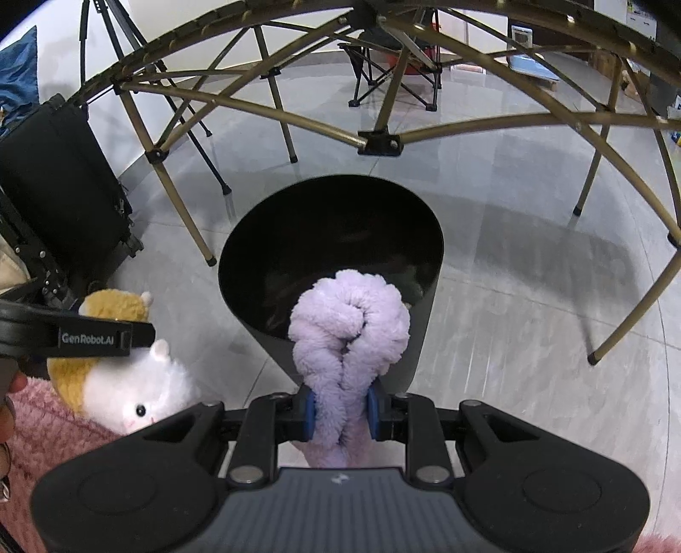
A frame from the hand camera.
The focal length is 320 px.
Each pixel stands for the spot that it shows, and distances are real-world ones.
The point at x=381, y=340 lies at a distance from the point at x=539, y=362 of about 0.468 m.
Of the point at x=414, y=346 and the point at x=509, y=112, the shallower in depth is the point at x=414, y=346.
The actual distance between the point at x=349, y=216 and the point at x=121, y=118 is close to 1.157 m.
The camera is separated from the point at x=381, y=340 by 0.125 m.
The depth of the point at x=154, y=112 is 0.967 m.
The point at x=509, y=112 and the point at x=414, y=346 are 1.211 m apart.
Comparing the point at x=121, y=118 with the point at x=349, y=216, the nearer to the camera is the point at x=349, y=216.
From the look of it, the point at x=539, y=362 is 0.458 m from the camera.
